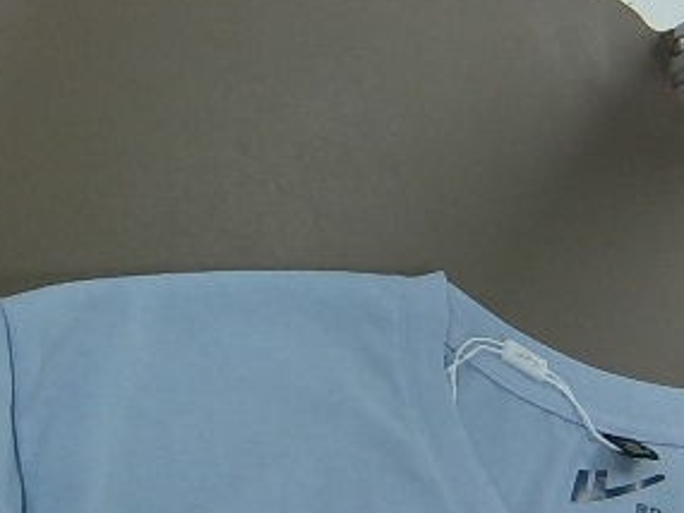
Estimate depth: the point at <589, 360>. (in mm) A rough figure will do. Reply in plain English.
It's roughly 433 mm from the lens.
How far back from the lens is the point at <464, 437>? (in mm) A rough figure will do. Reply in plain English.
That's 388 mm.
closer one? the point at <6, 164> / the point at <517, 444>
Reply in plain English.
The point at <6, 164>, it seems.
